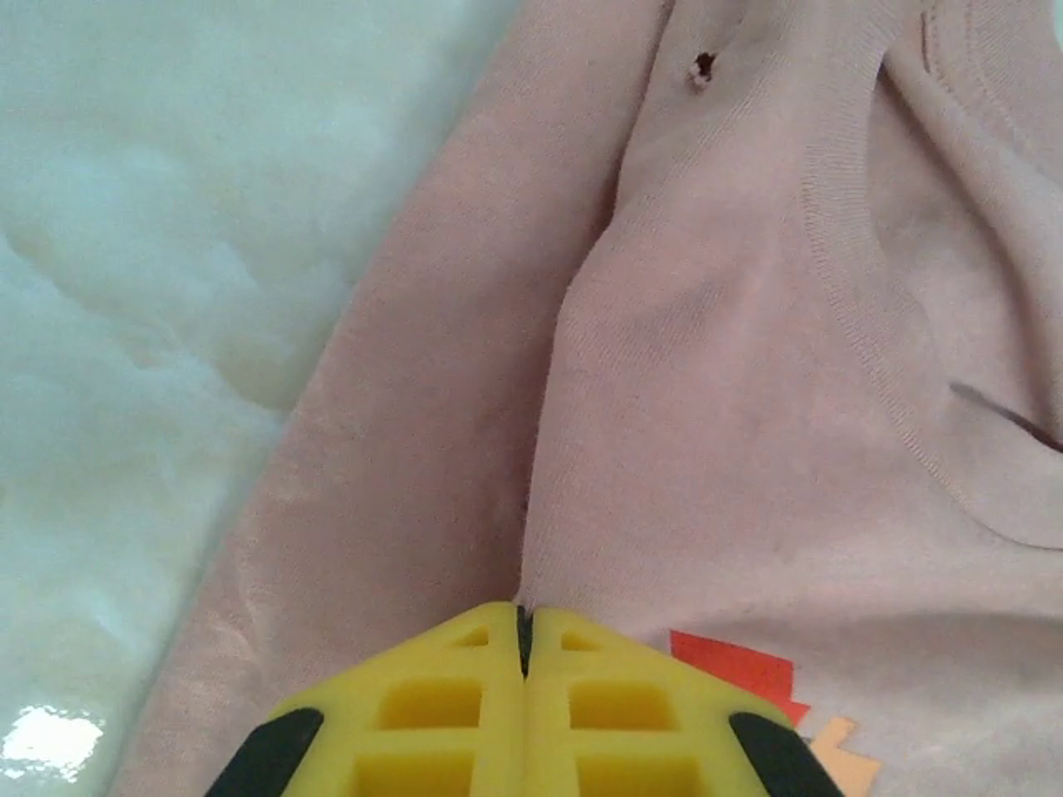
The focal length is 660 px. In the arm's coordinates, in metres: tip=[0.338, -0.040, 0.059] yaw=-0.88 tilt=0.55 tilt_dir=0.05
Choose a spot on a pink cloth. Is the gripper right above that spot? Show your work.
Pink cloth: at (715, 382)
Going straight down, the gripper lands at: (455, 569)
Offset right in the picture ≈ 0.052 m
Offset up in the picture ≈ 0.038 m
Picture right, in the arm's axes = (cos(yaw), sin(yaw)) = (cos(-0.88), sin(-0.88)) = (0.637, -0.771)
Picture up, in the arm's axes = (-sin(yaw), cos(yaw)) = (0.771, 0.637)
Move = offset right · picture right + offset up · picture up = 0.052 · (0.637, -0.771) + 0.038 · (0.771, 0.637) = (0.062, -0.016) m
New position = tip + move = (0.338, -0.040) + (0.062, -0.016) = (0.400, -0.056) m
Length of the move = √(0.062² + (-0.016)²) = 0.064 m
Lined up (within 0.02 m)? 0.064 ≥ 0.02, so no
